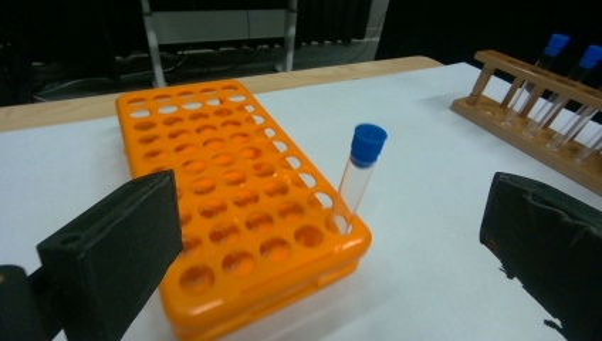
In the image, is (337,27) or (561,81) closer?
(561,81)

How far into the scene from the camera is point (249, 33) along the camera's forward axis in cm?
172.7

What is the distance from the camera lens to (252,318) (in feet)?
0.59

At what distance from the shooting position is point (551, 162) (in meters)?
0.36

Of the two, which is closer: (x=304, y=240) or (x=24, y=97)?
(x=304, y=240)

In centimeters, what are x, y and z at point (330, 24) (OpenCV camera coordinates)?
(22.4, -113.4, 238.6)

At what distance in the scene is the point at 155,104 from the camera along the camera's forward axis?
0.940ft

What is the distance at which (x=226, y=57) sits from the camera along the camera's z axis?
2077 mm

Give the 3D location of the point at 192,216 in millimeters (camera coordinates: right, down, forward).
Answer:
(-67, 28, 190)

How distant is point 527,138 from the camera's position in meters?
0.38

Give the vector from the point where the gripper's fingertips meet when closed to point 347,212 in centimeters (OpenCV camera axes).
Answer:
(1.8, 1.8, 7.5)

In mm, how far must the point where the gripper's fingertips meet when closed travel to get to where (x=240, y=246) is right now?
86

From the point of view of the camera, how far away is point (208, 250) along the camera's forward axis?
6.82 inches

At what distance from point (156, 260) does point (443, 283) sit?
218mm

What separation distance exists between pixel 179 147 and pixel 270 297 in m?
0.14

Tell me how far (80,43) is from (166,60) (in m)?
0.55

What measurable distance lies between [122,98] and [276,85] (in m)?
0.25

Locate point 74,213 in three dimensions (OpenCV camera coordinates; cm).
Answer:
(-17.9, 3.4, 24.1)

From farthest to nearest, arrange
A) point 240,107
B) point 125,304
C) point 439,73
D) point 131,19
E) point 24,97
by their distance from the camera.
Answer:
1. point 131,19
2. point 24,97
3. point 439,73
4. point 240,107
5. point 125,304

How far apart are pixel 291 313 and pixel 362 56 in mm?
2507

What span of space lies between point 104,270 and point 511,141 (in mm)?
458

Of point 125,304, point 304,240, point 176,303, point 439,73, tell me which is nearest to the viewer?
point 125,304

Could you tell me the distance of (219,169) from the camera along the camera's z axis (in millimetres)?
227

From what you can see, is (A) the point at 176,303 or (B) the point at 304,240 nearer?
(A) the point at 176,303

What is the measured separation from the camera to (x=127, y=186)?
0.08m

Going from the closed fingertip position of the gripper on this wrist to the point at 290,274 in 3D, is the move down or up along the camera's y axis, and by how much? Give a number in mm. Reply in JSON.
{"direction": "down", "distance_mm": 50}

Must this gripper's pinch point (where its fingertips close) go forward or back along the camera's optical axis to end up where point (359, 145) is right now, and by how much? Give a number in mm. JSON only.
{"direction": "forward", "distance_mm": 39}
